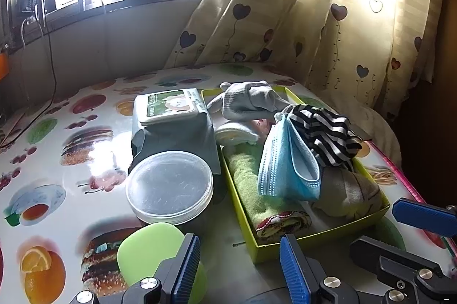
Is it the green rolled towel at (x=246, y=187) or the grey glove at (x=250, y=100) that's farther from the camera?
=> The grey glove
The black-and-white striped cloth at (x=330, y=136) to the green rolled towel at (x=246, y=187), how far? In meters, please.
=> 0.090 m
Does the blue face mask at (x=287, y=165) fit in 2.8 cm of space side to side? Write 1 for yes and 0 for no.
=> 0
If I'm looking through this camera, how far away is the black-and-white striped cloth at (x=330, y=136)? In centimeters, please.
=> 18.8 cm
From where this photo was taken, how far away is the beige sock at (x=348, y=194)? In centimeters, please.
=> 18.9 cm
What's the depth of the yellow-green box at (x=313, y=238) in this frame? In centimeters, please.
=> 17.3 cm
